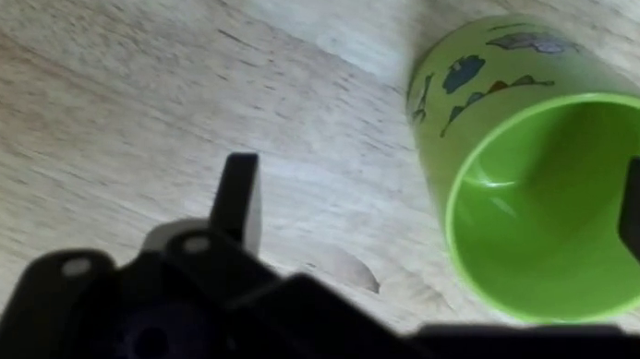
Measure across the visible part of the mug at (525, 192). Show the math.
Actual size ~ 8.4 cm
Opposite edges: (463, 281), (613, 70)
Size in pixels = sqrt((613 - 463)**2 + (281 - 70)**2) = 259 px
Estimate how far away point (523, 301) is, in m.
0.23
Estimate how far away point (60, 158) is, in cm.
31.1
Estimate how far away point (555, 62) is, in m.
0.23
